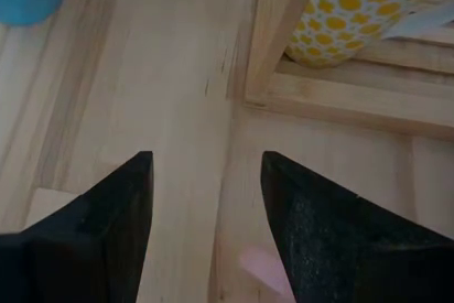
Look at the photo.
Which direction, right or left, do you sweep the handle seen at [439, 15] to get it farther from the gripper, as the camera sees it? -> Right.
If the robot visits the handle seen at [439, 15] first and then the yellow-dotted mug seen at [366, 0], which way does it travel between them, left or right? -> Left.
